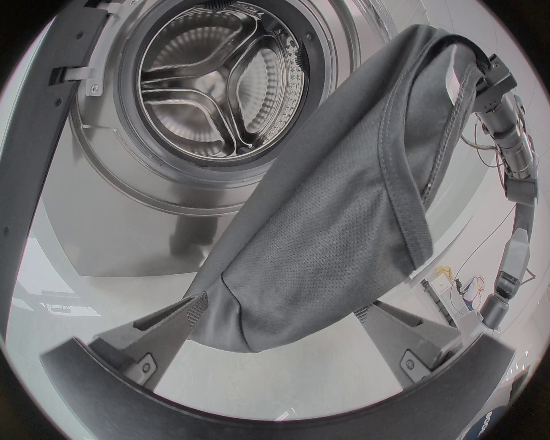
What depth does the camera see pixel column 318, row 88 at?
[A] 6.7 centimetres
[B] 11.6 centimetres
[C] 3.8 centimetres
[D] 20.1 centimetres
D
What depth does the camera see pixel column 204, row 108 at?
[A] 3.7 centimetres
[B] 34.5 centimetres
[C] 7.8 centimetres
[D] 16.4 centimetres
B
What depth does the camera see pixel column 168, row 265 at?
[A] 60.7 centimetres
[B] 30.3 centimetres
B
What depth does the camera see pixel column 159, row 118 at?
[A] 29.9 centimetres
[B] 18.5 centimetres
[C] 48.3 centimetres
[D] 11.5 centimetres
A
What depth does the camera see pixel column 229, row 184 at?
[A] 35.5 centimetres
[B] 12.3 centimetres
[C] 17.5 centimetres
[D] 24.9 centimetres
D
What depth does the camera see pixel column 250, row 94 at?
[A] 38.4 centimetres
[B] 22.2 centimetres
A
